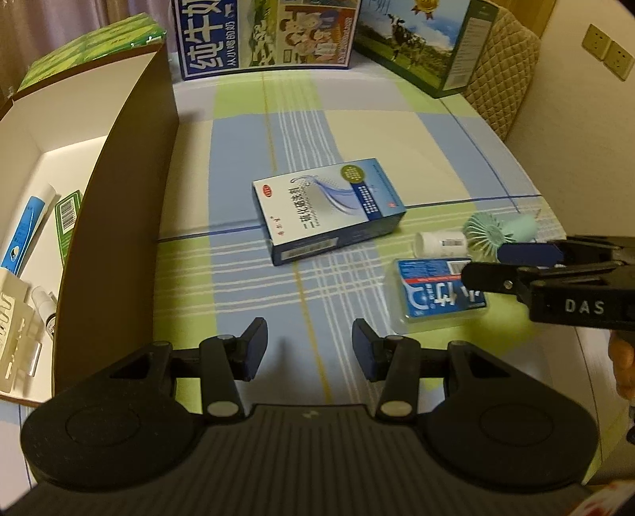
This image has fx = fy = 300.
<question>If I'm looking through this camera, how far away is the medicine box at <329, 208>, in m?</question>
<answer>roughly 0.23 meters</answer>
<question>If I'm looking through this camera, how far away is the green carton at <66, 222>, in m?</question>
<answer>roughly 0.18 meters</answer>
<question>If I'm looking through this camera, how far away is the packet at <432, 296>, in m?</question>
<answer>roughly 0.21 meters</answer>
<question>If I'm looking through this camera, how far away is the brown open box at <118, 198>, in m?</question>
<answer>roughly 0.16 meters</answer>
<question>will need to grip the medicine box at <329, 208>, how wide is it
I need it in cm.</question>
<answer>roughly 7 centimeters</answer>
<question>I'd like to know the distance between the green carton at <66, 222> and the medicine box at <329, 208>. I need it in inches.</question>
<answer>roughly 9 inches</answer>
